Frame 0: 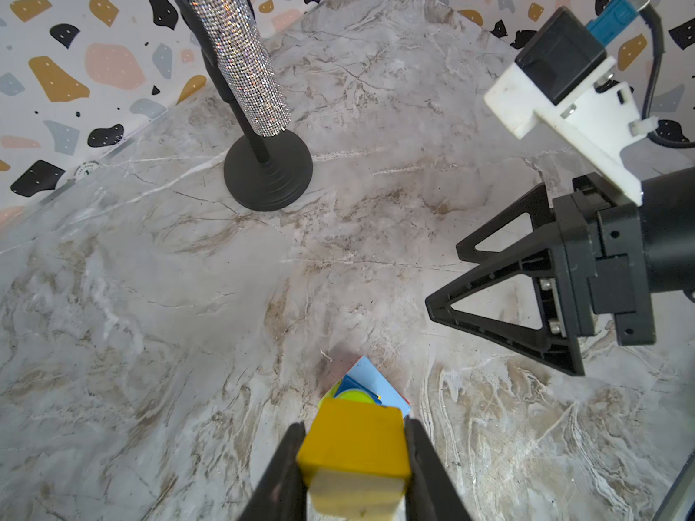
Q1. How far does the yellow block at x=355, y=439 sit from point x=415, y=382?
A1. 9.4 in

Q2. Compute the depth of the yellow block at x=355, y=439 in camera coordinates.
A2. 3.2 in

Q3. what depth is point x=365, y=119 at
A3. 16.5 in

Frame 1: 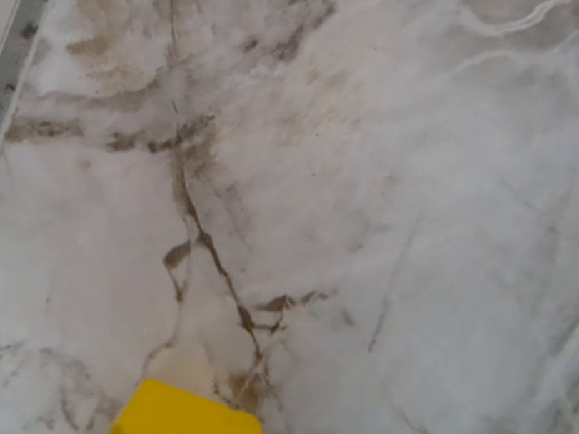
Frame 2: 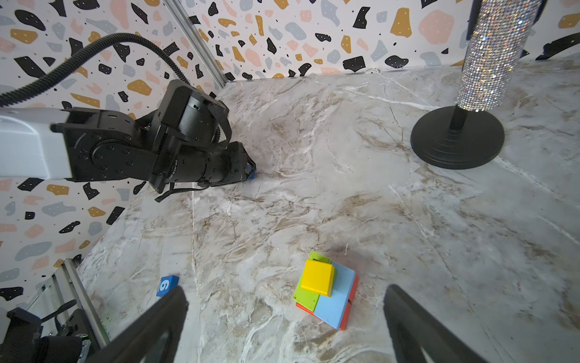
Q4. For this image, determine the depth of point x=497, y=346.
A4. 7.8 in

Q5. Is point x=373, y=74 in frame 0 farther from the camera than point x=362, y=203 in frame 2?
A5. yes

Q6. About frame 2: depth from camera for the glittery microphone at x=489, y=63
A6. 7.3 in

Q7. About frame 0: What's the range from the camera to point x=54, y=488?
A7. 11.5 in

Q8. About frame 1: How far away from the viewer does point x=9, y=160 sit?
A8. 4.5 in

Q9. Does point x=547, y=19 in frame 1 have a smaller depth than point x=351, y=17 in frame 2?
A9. yes

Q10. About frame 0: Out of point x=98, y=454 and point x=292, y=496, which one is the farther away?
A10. point x=98, y=454

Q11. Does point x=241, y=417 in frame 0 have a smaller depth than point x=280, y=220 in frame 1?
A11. no

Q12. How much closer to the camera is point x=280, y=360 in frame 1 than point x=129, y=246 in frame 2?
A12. 14.6 in

